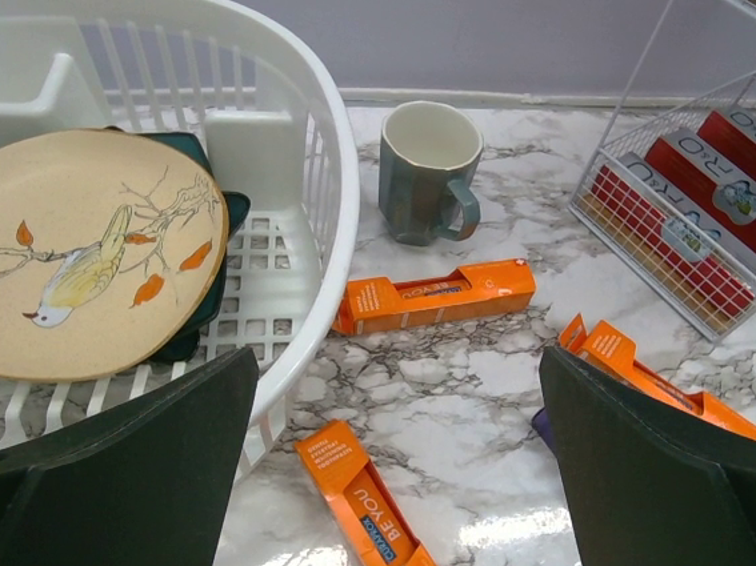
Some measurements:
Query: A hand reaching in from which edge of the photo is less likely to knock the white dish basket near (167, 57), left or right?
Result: Right.
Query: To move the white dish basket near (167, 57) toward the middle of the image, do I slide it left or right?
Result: Right.
